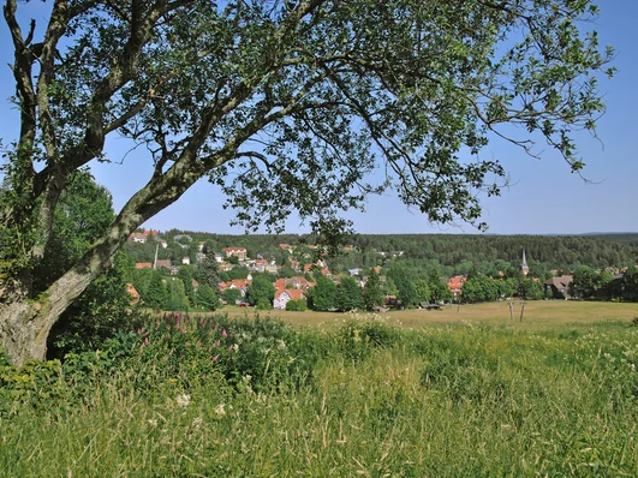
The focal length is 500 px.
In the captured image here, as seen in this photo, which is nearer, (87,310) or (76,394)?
(76,394)

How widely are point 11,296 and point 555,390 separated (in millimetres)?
6283

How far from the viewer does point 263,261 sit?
71.7 meters

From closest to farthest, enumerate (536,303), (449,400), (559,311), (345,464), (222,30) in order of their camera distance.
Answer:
(345,464)
(449,400)
(222,30)
(559,311)
(536,303)

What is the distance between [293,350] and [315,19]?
4.40 metres

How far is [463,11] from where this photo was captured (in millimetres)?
6163

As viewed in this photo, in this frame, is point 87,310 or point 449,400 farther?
point 87,310

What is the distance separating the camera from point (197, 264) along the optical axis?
2821 inches

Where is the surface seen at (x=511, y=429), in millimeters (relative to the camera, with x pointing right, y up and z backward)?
(1561, -1548, -4049)

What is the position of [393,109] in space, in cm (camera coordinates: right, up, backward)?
(103, 179, -691)

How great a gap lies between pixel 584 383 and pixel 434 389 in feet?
6.66

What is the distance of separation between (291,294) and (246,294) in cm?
697

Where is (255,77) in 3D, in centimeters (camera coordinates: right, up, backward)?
(-71, 181, -558)

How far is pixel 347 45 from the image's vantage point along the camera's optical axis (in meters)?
6.51

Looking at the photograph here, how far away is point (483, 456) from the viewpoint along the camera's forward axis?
3359mm

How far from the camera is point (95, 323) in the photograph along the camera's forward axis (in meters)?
7.07

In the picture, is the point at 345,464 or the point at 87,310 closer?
the point at 345,464

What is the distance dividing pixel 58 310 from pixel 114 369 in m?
1.11

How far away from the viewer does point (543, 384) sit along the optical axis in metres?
5.41

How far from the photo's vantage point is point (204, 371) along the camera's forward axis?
604 cm

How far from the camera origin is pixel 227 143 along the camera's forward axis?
6.98 metres

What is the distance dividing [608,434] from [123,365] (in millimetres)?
4549

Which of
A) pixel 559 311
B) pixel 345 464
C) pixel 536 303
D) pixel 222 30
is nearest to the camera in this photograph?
pixel 345 464
